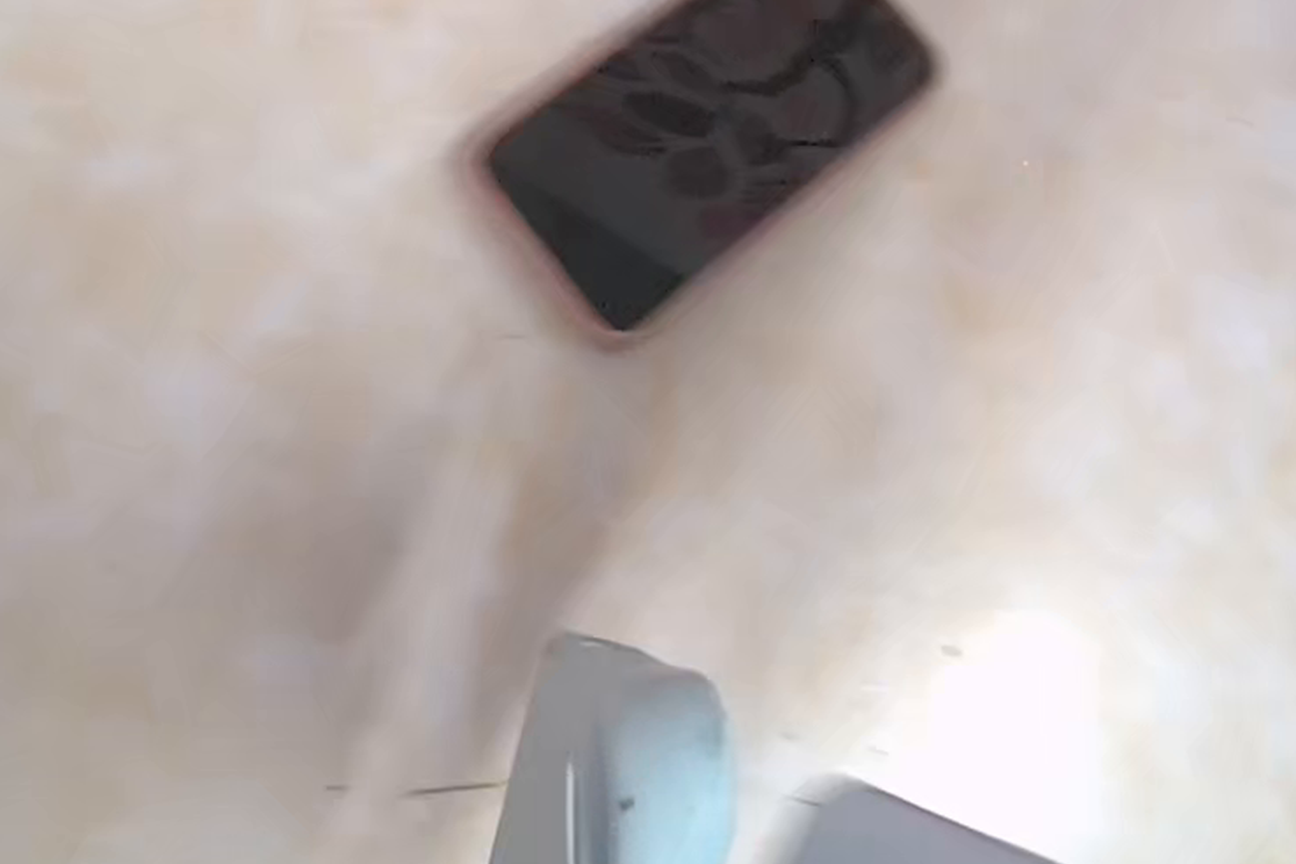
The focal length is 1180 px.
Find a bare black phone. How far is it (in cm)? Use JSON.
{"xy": [657, 158], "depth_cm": 35.5}
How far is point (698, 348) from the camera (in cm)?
34.9
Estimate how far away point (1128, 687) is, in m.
0.34
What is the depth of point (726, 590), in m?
0.33
